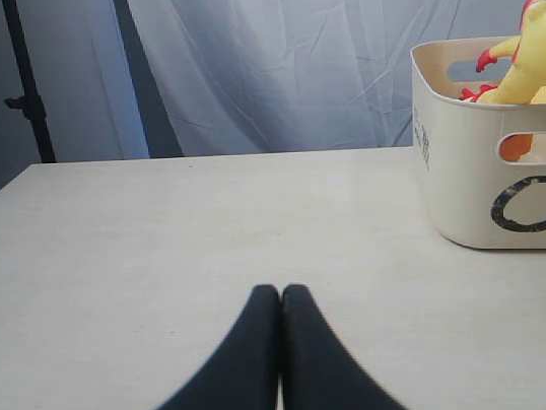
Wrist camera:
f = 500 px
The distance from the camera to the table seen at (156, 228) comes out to 55.1 centimetres.
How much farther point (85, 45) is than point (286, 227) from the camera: 50.2 centimetres.
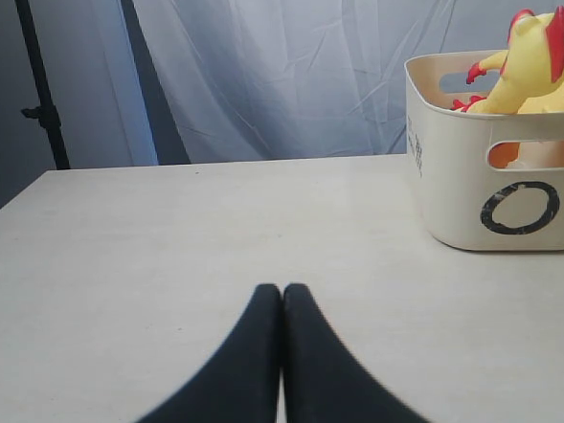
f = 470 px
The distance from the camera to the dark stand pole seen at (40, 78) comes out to 77.8 centimetres.
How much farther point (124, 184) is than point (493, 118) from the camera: 28.9 centimetres.
